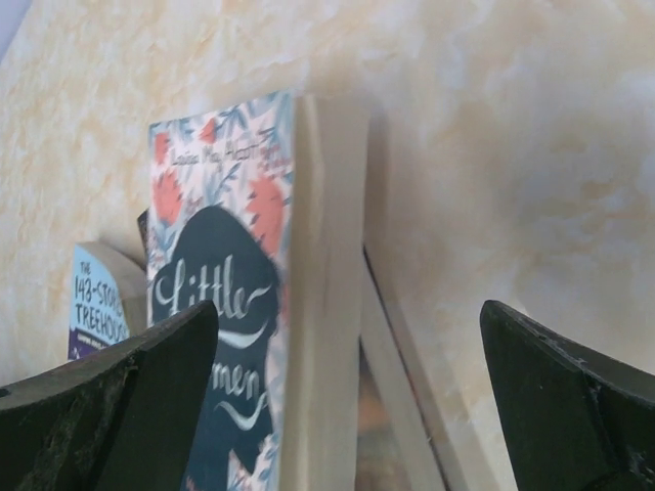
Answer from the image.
Depth-wise, the point at 51,74 or the point at 479,224: which comes first?
Options: the point at 51,74 | the point at 479,224

the point at 479,224

Which sits in front relative to the camera, the point at 251,307 or the point at 215,336?
Options: the point at 251,307 | the point at 215,336

the point at 215,336

Which would the camera see as farther away: the point at 333,168 or the point at 73,144?
Options: the point at 333,168 | the point at 73,144

the point at 73,144

The point at 129,56 closer than 53 centimetres to the lens?
Options: Yes | No

Yes

Between the point at 129,56 and the point at 479,224, how far is it?
Options: 28 centimetres | 60 centimetres

28 centimetres

how far the point at 73,144 from the point at 251,307
Options: 15 centimetres | 30 centimetres

30 centimetres

